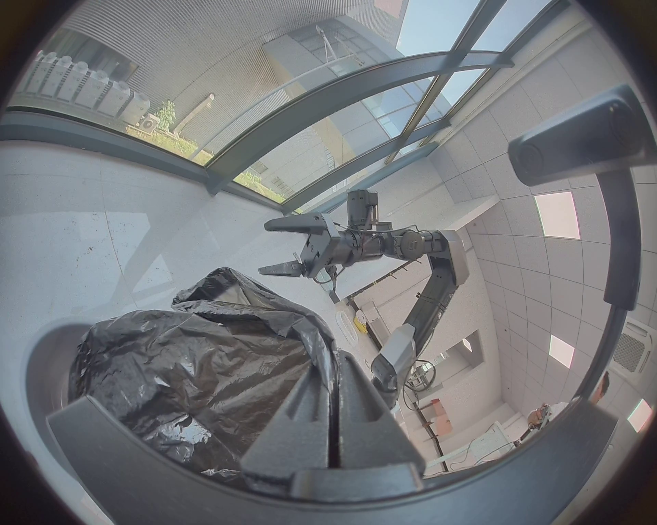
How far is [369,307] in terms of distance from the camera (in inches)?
130.79

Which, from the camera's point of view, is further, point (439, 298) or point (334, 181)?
point (334, 181)

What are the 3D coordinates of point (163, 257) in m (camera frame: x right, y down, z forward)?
(-0.549, -0.015, 0.463)

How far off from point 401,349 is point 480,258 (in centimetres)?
402.7

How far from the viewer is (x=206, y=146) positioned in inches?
29.39

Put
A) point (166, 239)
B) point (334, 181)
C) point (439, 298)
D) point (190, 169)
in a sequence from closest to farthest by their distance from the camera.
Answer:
point (439, 298) < point (166, 239) < point (190, 169) < point (334, 181)

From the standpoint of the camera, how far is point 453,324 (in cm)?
330.1

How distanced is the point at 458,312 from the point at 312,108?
14.053 ft

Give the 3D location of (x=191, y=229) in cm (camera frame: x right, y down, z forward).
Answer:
(-59.3, -14.1, 64.9)

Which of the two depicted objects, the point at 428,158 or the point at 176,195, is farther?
the point at 428,158

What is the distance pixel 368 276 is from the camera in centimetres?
239.6

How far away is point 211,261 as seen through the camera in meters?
0.690

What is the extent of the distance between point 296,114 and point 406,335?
3.680ft

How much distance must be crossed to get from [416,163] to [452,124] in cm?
102.4

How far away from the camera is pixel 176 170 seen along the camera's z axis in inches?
25.50

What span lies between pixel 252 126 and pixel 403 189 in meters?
2.870

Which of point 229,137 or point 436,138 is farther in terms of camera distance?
point 436,138

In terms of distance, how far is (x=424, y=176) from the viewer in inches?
114.44

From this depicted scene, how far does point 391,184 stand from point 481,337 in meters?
4.125

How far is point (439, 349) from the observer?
3.369 metres

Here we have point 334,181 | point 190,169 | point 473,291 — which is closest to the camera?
point 190,169

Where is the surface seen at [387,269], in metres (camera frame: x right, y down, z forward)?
(0.812, 0.098, 2.382)

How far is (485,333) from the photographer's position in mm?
3256
